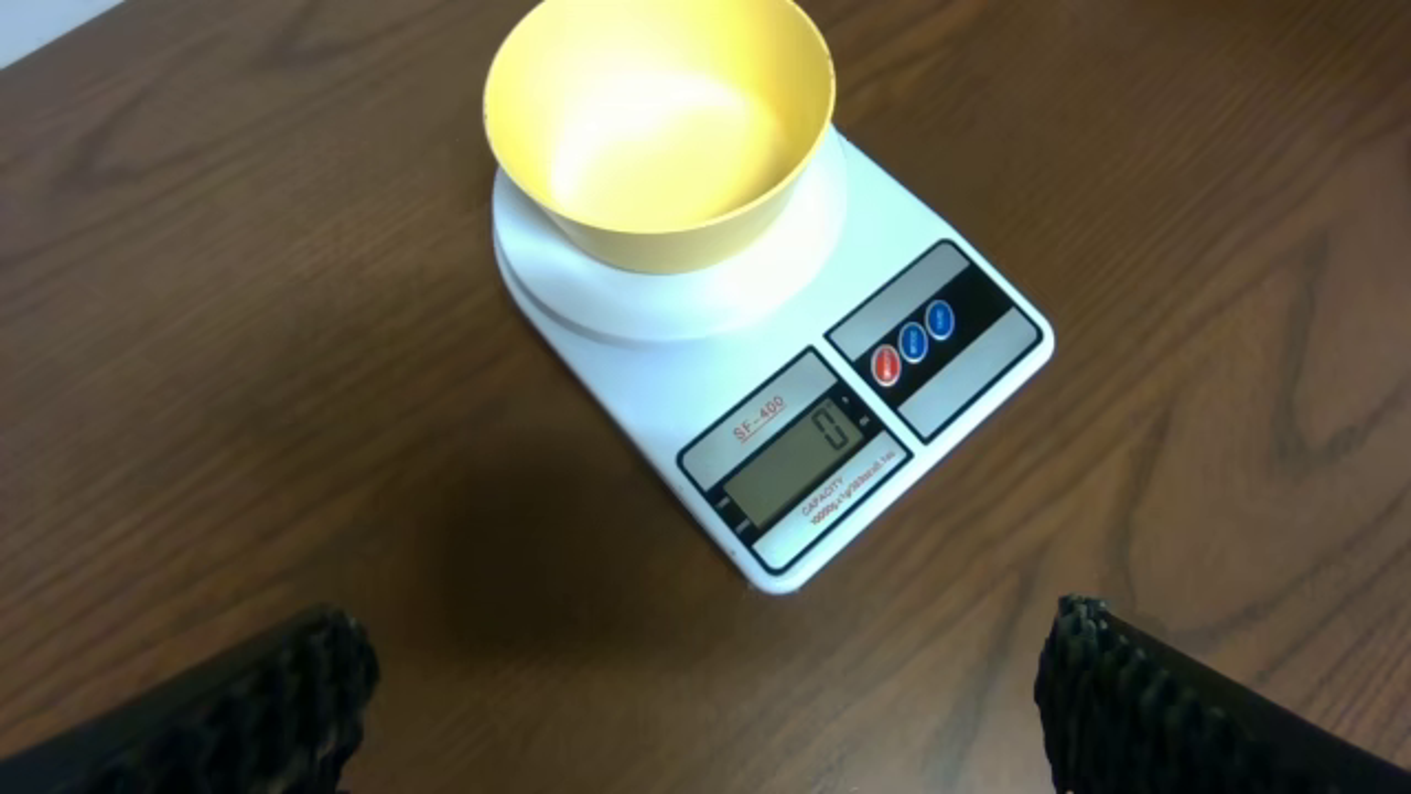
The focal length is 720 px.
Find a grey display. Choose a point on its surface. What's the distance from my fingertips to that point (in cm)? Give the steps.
Where the fingertips would meet: pixel (704, 651), depth ≈ 9.5 cm
Grey display: pixel (821, 440), depth ≈ 25.9 cm
Forward = object depth − fingertip depth = 25.9 − 9.5 = 16.4 cm
Right of the fingertips ≈ 4.0 cm
Down from the fingertips ≈ -1.9 cm
Distance = √(forward² + right² + down²) = √(16.4² + 4.0² + (-1.9)²) = 17.0 cm
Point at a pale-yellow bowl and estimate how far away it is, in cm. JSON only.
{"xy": [658, 98], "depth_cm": 28.9}
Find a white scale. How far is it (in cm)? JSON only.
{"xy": [796, 367], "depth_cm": 26.7}
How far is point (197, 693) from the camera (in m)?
0.066
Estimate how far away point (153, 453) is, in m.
0.288
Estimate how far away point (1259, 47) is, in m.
0.346
